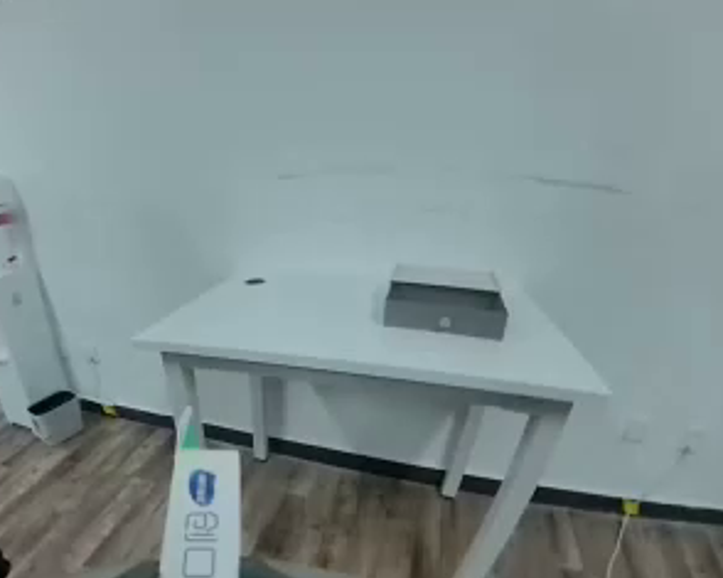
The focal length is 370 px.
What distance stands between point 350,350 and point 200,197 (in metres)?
0.830

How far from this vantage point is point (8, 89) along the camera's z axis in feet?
3.545

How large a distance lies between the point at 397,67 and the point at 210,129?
575 millimetres

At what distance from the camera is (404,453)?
135.5 cm

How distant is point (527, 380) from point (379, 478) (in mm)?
952

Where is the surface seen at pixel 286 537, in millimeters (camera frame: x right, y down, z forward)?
(-187, 791, 1026)

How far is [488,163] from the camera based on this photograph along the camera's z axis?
1087 millimetres

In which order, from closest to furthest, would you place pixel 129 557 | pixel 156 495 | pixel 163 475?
pixel 129 557 < pixel 156 495 < pixel 163 475

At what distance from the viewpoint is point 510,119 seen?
1.051m

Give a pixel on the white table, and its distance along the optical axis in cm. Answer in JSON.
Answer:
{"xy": [360, 348], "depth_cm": 68.0}

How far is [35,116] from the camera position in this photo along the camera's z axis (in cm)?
111.7

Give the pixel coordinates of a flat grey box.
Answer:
(441, 298)

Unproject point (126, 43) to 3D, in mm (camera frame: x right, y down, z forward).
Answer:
(-693, -900, 1045)

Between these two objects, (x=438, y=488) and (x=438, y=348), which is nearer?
(x=438, y=348)

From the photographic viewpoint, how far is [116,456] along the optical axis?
1246mm

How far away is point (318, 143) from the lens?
3.651ft

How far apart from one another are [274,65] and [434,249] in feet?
2.288

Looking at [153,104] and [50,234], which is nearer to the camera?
[153,104]

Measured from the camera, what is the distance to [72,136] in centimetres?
114.0
